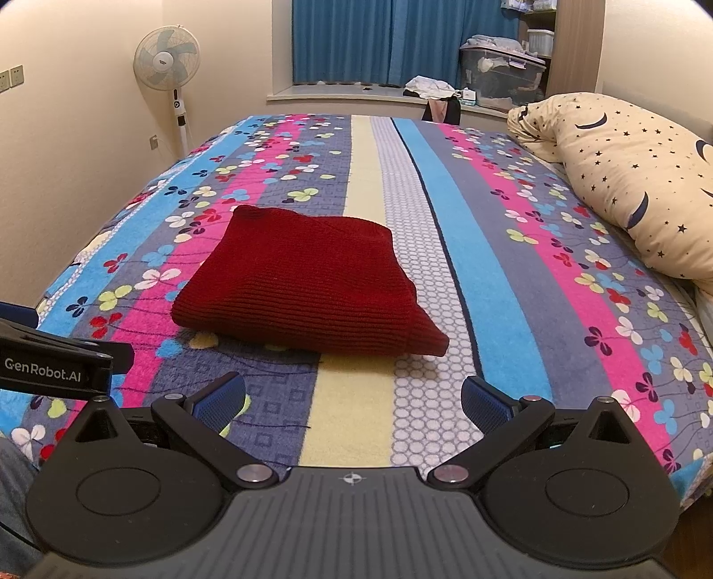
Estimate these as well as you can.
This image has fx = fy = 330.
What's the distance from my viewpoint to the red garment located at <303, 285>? ~0.40 metres
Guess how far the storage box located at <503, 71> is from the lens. ~1.69 metres
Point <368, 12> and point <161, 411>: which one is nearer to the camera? point <161, 411>
